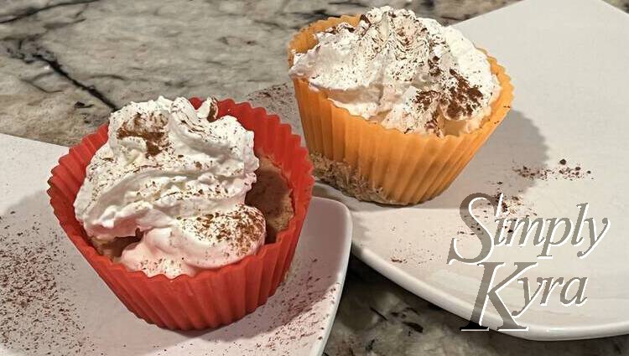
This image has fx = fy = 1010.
point-to-point distance the cupcake in red liner seen at [206, 284]–the whipped cream swirl seen at [402, 72]	9.0 centimetres
estimated depth of the cupcake seen at [187, 208]	26.4 centimetres
range to the cupcake in red liner seen at [206, 284]	26.3 centimetres
nearer item, point [198, 276] vs the whipped cream swirl seen at [402, 72]	point [198, 276]
viewer distance to point [78, 84]	40.0 centimetres
